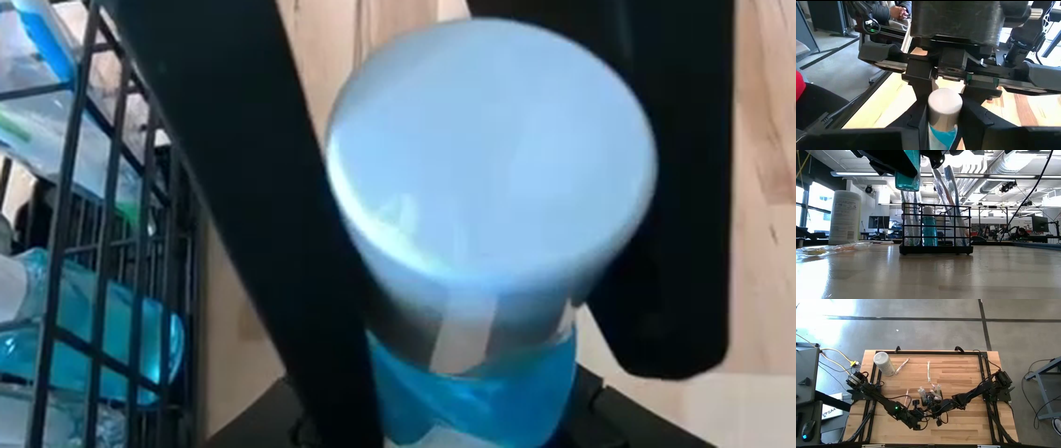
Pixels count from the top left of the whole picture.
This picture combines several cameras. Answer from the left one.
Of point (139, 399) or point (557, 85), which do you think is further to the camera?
point (139, 399)

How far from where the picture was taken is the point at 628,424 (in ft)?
0.21

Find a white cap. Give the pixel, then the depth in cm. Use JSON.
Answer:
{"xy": [491, 175], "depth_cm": 4.0}

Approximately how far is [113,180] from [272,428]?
138mm

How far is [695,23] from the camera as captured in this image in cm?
4.9

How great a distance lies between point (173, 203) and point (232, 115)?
19.8 centimetres

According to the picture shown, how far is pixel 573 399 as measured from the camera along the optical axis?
71 millimetres

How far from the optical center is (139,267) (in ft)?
0.63

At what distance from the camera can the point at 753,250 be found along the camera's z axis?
24.1 centimetres

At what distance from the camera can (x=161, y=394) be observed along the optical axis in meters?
0.20

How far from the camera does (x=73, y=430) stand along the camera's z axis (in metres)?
0.18

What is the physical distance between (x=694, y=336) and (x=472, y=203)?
2.3 cm

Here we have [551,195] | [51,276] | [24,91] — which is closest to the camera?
[551,195]

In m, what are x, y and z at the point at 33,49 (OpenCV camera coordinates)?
(-0.100, -0.048, 0.161)

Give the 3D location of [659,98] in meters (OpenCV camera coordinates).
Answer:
(0.021, -0.010, 0.049)

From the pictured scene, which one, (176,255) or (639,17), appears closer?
(639,17)

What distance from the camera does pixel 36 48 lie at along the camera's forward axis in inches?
6.35

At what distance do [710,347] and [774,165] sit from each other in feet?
0.82
